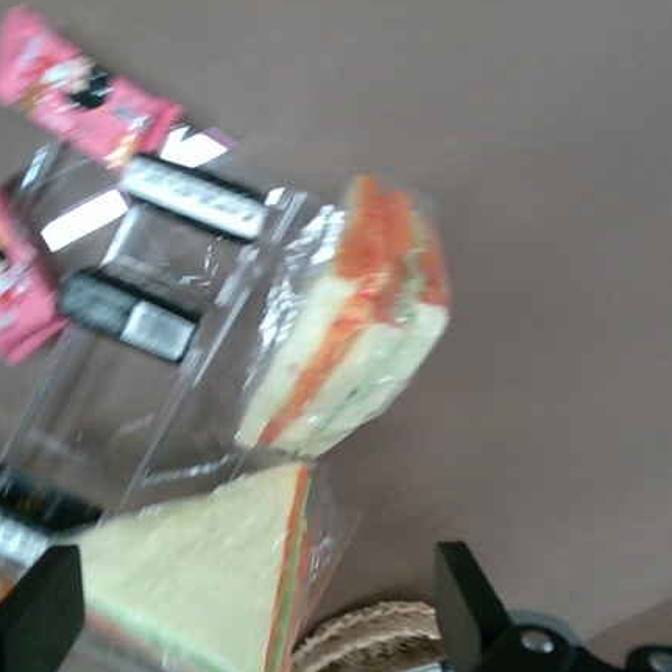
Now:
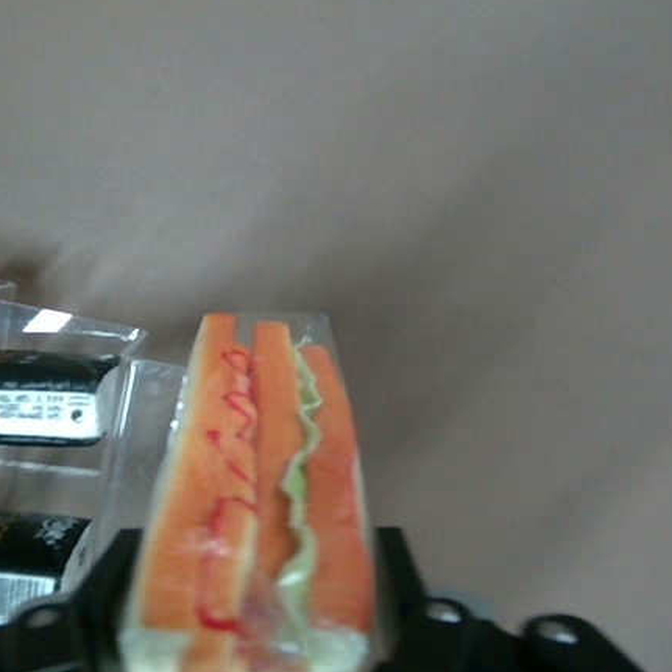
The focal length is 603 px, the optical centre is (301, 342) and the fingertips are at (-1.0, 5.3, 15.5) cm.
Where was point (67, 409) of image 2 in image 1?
[244, 211]
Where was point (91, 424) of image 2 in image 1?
[253, 227]
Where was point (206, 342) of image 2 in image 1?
[362, 186]
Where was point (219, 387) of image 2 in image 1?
[367, 210]
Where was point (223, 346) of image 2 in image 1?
[370, 193]
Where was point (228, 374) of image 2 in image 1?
[372, 206]
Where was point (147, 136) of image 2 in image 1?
[306, 55]
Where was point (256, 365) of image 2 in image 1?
[388, 209]
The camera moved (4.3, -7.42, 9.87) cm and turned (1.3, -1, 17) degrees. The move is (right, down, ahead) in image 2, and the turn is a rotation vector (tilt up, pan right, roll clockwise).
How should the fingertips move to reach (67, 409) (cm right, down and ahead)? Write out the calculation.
Same point in image 1: (244, 211)
Lens distortion: small
Without the rotation = (244, 211) rotated by (-1.3, 1, -17) degrees = (221, 246)
Shift in y = 246 − 409 = -163 px
Pixels from centre = 246 − 342 = -96 px
Depth = (focal length × move down − pixels from centre × move ahead) ÷ shift = (603 × (-7.42) − (-96) × 9.87) ÷ (-163) = (-4474.26 − (-947.52)) ÷ (-163) = -3526.74 ÷ (-163) = 21.6 cm
Right of the camera = (x − centre x) × depth ÷ focal length = (67 − 301) × 21.6 ÷ 603 = -8.4 cm
Down from the camera = (y − centre y) × depth ÷ focal length = (409 − 342) × 21.6 ÷ 603 = 2.4 cm
From the fingertips = (right, down, depth) − fingertips = (-8.4, 2.4, 21.6) − (-1.0, 5.3, 15.5) = (-7.4, -2.9, 6.1) cm
Would the fingertips close on that exact spot? no
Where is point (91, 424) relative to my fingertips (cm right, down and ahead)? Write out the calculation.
Same point in image 1: (253, 227)
Lens distortion: small
Without the rotation = (253, 227) rotated by (-1.3, 1, -17) degrees = (234, 258)
Shift in y = 258 − 424 = -166 px
Pixels from centre = 258 − 342 = -84 px
Depth = (focal length × move down − pixels from centre × move ahead) ÷ shift = (603 × (-7.42) − (-84) × 9.87) ÷ (-166) = (-4474.26 − (-829.08)) ÷ (-166) = -3645.18 ÷ (-166) = 22.0 cm
Right of the camera = (x − centre x) × depth ÷ focal length = (91 − 301) × 22.0 ÷ 603 = -7.7 cm
Down from the camera = (y − centre y) × depth ÷ focal length = (424 − 342) × 22.0 ÷ 603 = 3.0 cm
From the fingertips = (right, down, depth) − fingertips = (-7.7, 3.0, 22.0) − (-1.0, 5.3, 15.5) = (-6.7, -2.3, 6.5) cm
Would the fingertips close on that exact spot? no
